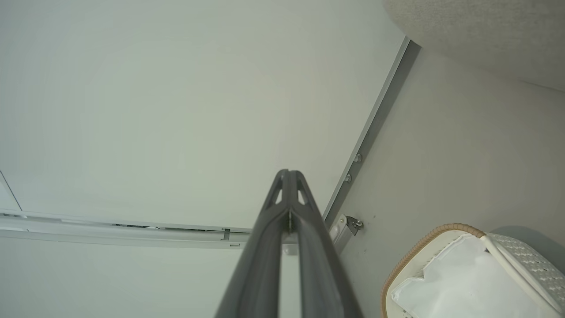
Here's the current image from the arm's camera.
the spot at pixel (190, 249) observed depth:
75 cm
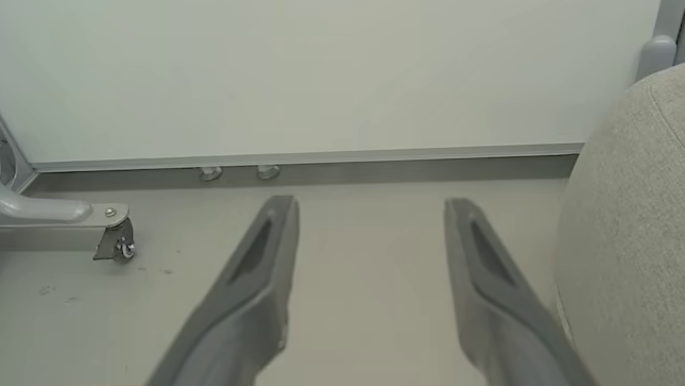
the spot at pixel (418, 220) observed depth:
75 cm
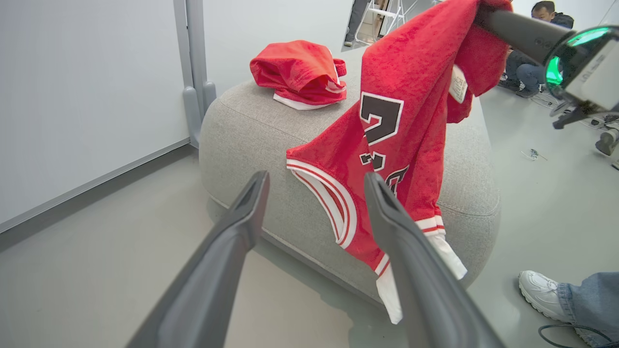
the spot at pixel (104, 196) observed depth:
58 cm
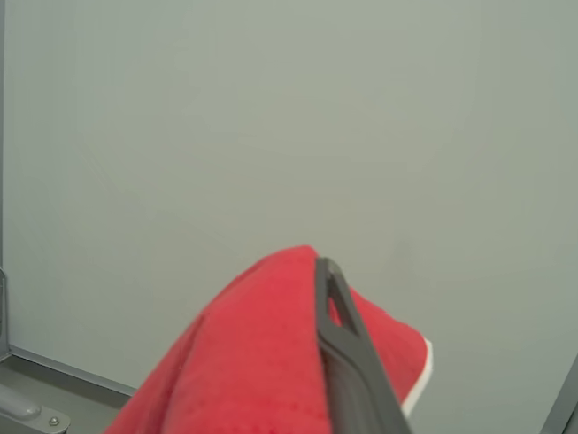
the spot at pixel (91, 91) observed depth:
66 cm
